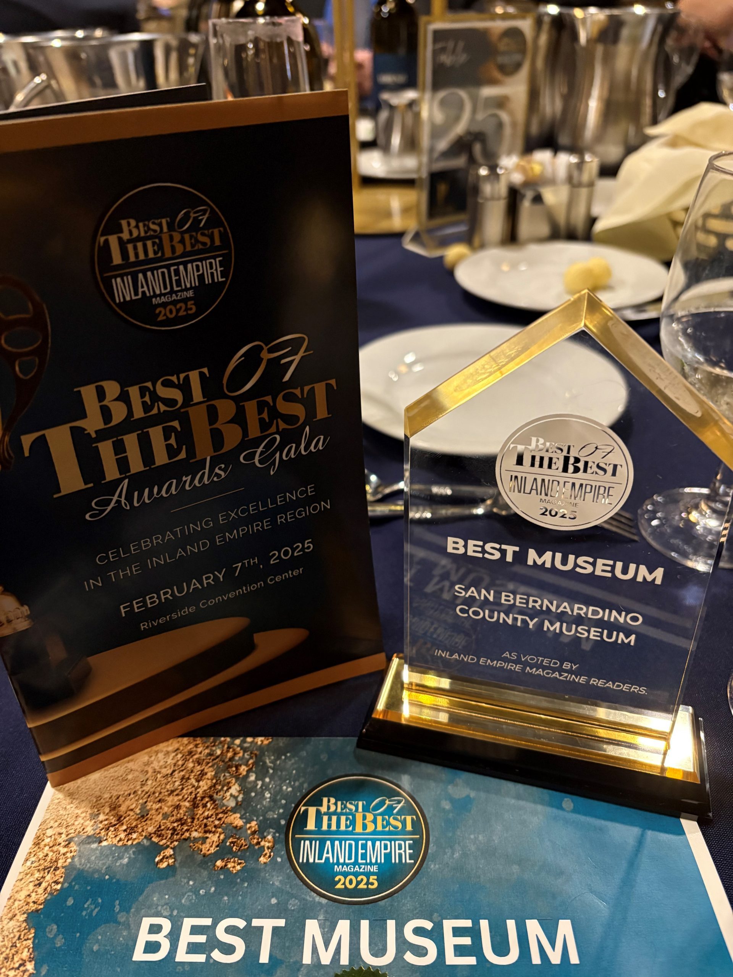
Operator: how far is it the stainless steel wine bucket at pixel (116, 65) to the clear drinking glass at pixel (257, 57)
Robot: 11.6 inches
Operator: The spot at (538, 482) and the spot at (605, 591): distance?
Robot: 2.8 inches
Operator: Depth reading at the spot at (538, 482)?
Robot: 19.8 inches
